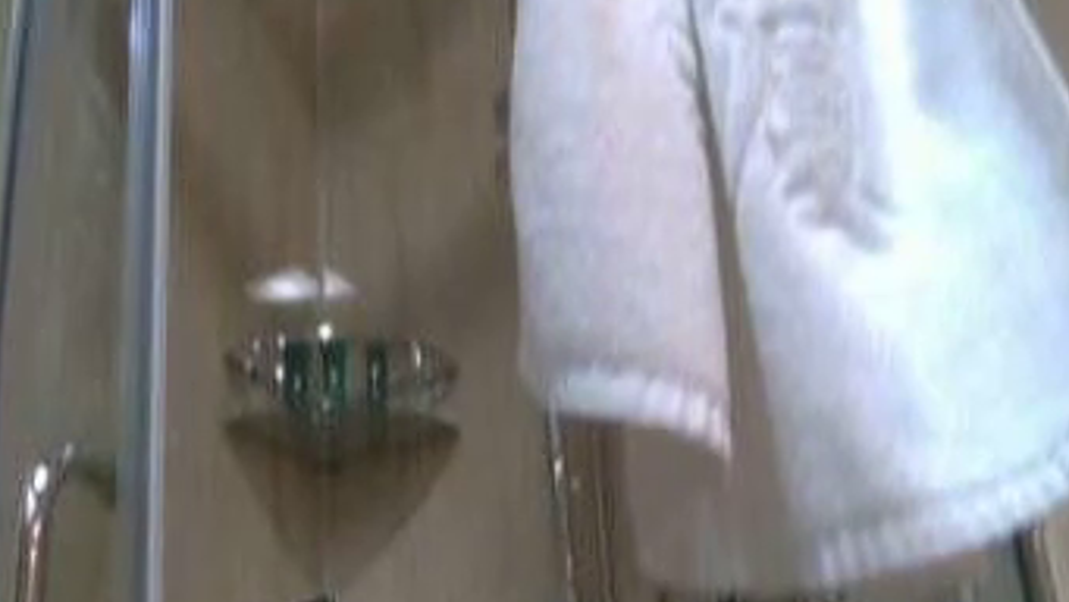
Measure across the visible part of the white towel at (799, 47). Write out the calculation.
True size ≈ 22.9 cm
Edges: (516, 68), (1035, 31)
Apparent size = sqrt((1035 - 516)^2 + (68 - 31)^2) = 520 px
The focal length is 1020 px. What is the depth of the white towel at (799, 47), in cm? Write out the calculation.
Depth = focal length * true size / apparent size = 1020 * 22.9 / 520 = 44.9 cm
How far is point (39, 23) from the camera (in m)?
0.541
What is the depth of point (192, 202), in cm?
121.3
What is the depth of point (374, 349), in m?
1.272
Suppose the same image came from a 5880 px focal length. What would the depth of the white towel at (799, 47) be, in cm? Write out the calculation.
Depth = focal length * true size / apparent size = 5880 * 22.9 / 520 = 258.9 cm
